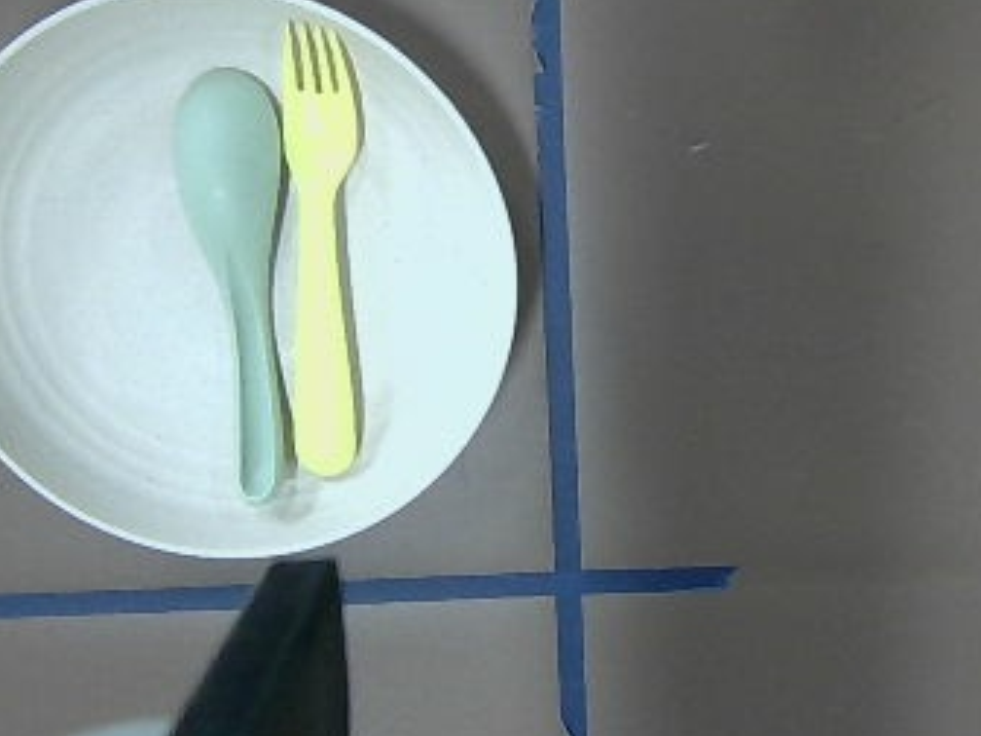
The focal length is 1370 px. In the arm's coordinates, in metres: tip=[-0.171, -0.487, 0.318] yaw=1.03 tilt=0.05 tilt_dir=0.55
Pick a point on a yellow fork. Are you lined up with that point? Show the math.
Yellow fork: pixel (319, 74)
Going straight down, the gripper lands at: (662, 158)
Error right in the picture ≈ -0.111 m
Error up in the picture ≈ 0.032 m
Picture right, in the arm's axes = (cos(yaw), sin(yaw)) = (cos(1.03), sin(1.03)) = (0.515, 0.857)
Picture up, in the arm's axes = (-sin(yaw), cos(yaw)) = (-0.857, 0.515)
Move = error right × picture right + error up × picture up = -0.111 × (0.515, 0.857) + 0.032 × (-0.857, 0.515) = (-0.085, -0.079) m
Target = tip + move = (-0.171, -0.487) + (-0.085, -0.079) = (-0.256, -0.566) m
Distance to move = √((-0.085)² + (-0.079)²) = 0.116 m
Lined up (within 0.02 m)? 0.116 ≥ 0.02, so no
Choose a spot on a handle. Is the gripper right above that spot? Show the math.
Handle: pixel (325, 407)
Going straight down, the gripper lands at: (662, 158)
Error right in the picture ≈ -0.119 m
Error up in the picture ≈ -0.083 m
Picture right, in the arm's axes = (cos(yaw), sin(yaw)) = (cos(1.03), sin(1.03)) = (0.515, 0.857)
Picture up, in the arm's axes = (-sin(yaw), cos(yaw)) = (-0.857, 0.515)
Move = error right × picture right + error up × picture up = -0.119 × (0.515, 0.857) + (-0.083) × (-0.857, 0.515) = (0.010, -0.145) m
Target = tip + move = (-0.171, -0.487) + (0.010, -0.145) = (-0.161, -0.632) m
Distance to move = √(0.010² + (-0.145)²) = 0.145 m
Lined up (within 0.02 m)? 0.145 ≥ 0.02, so no
